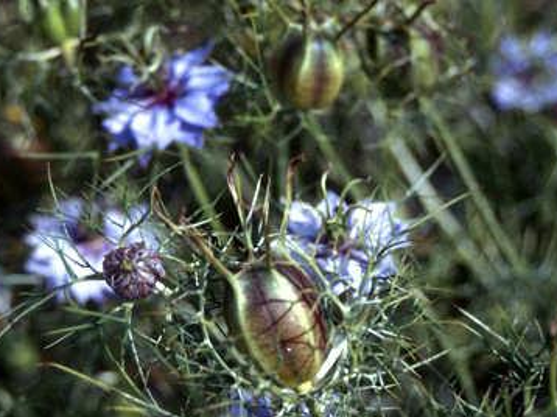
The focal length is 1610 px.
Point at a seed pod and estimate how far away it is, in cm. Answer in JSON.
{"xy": [279, 321], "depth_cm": 30.4}
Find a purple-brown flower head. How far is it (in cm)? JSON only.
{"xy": [133, 271], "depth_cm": 31.6}
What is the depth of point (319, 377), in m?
0.318
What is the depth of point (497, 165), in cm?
48.6
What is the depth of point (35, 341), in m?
0.446
